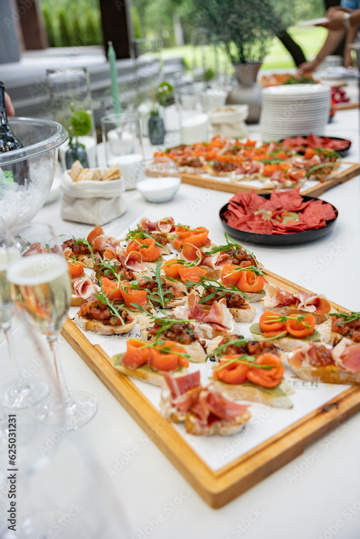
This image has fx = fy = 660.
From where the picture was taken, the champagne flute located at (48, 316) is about 63.3 cm away.
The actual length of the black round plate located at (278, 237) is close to 18.0 cm.
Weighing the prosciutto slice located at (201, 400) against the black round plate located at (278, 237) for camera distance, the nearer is the prosciutto slice.
